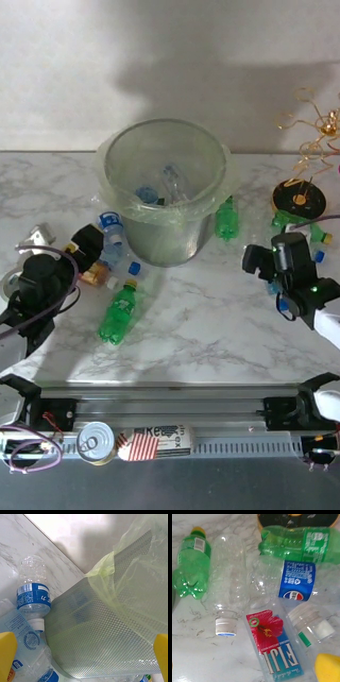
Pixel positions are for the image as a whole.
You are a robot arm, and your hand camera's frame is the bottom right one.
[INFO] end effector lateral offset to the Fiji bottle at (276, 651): right 3.7 cm
